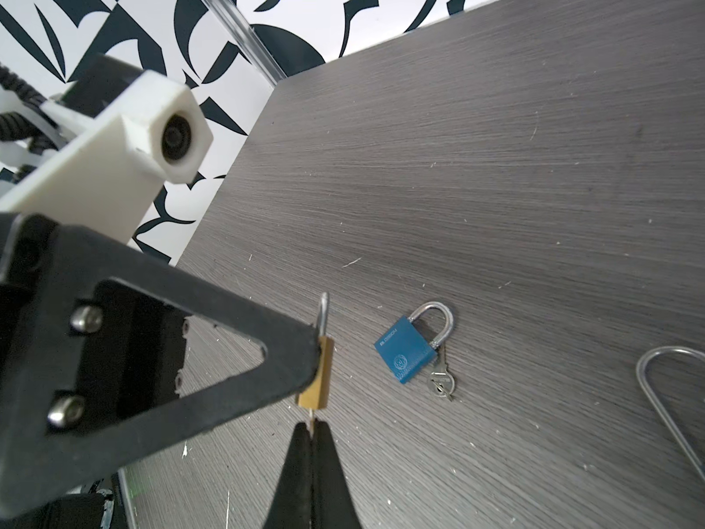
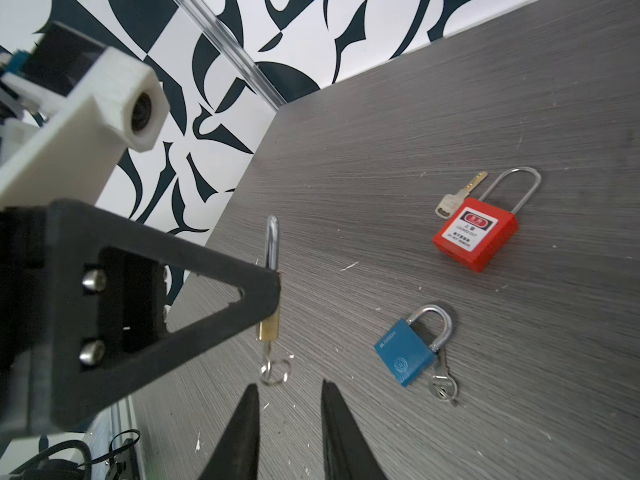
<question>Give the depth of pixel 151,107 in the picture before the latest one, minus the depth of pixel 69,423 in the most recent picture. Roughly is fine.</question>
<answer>34 millimeters</answer>
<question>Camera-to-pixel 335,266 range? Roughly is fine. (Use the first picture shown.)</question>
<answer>Roughly 330 millimeters</answer>
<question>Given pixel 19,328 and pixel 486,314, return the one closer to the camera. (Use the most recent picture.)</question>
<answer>Pixel 19,328</answer>
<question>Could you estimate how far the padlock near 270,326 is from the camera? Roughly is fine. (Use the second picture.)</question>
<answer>Roughly 107 millimeters</answer>
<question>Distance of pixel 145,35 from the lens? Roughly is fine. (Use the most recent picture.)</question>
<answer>Roughly 537 millimeters</answer>
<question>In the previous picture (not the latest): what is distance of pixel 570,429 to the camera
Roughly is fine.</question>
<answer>Roughly 183 millimeters</answer>
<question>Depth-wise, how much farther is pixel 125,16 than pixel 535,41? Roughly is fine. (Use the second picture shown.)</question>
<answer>Roughly 206 millimeters</answer>
